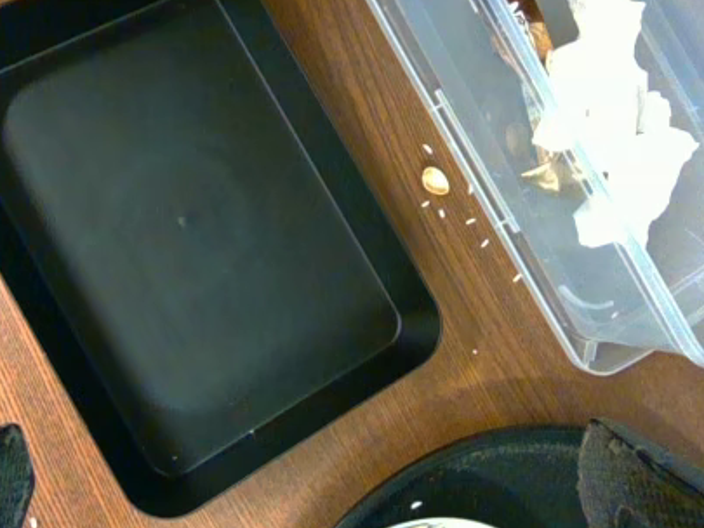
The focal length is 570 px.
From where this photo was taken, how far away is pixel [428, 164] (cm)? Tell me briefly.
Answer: The range from the camera to pixel [428, 164] is 36.9 cm.
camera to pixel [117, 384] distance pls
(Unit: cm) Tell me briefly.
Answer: In this image, the depth of pixel [117, 384] is roughly 30.6 cm.
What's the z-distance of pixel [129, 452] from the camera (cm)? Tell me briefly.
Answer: The distance from the camera to pixel [129, 452] is 29.8 cm.
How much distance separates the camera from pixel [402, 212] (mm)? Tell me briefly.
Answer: Seen from the camera, pixel [402, 212] lies at a depth of 361 mm.
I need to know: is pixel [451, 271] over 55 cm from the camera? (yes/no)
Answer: No
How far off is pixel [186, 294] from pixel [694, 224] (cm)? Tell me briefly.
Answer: The real-world distance between pixel [694, 224] and pixel [186, 294] is approximately 35.1 cm.
